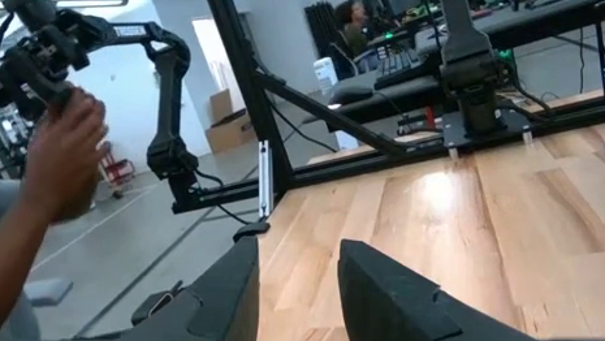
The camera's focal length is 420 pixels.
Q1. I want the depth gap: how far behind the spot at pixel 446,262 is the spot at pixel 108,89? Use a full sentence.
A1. The additional distance from the camera to the spot at pixel 108,89, beyond the spot at pixel 446,262, is 4616 mm.

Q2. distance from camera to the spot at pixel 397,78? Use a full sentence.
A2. The spot at pixel 397,78 is at a depth of 1194 mm.

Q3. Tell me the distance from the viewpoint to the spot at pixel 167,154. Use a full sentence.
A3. In this image, the depth of the spot at pixel 167,154 is roughly 850 mm.

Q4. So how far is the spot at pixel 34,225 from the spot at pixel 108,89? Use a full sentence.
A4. distance from the spot at pixel 34,225 to the spot at pixel 108,89 is roughly 5165 mm

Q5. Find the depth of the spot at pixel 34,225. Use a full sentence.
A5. The spot at pixel 34,225 sits 469 mm from the camera.

